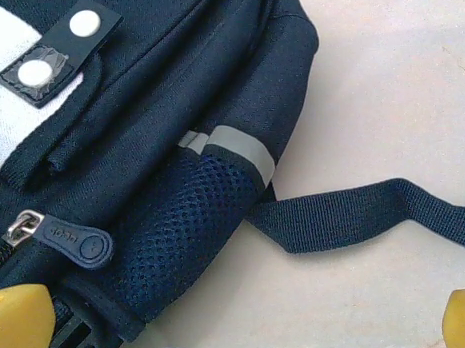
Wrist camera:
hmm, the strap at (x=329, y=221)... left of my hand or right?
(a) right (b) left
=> (a) right
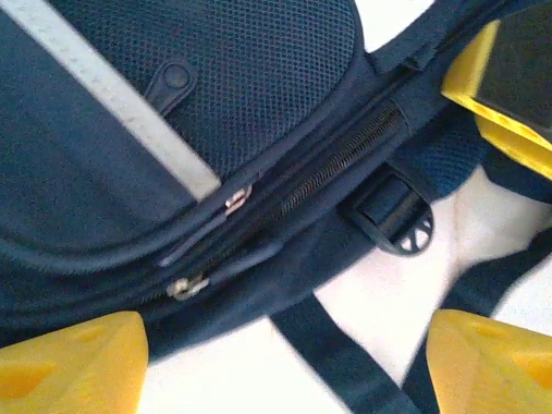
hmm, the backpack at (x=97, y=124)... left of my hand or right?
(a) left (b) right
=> (a) left
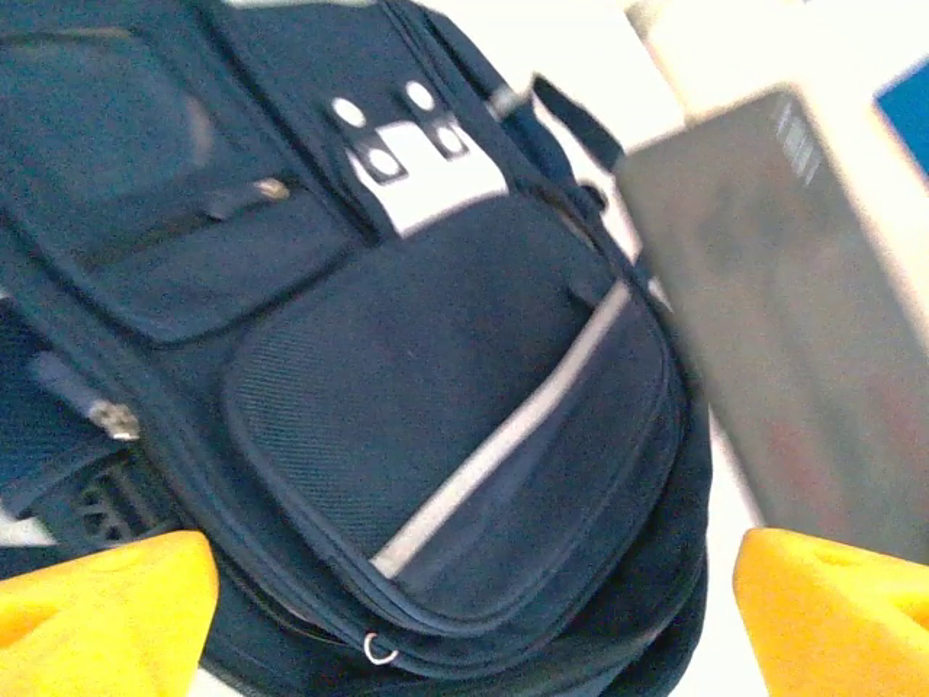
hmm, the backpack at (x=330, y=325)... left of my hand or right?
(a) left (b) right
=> (a) left
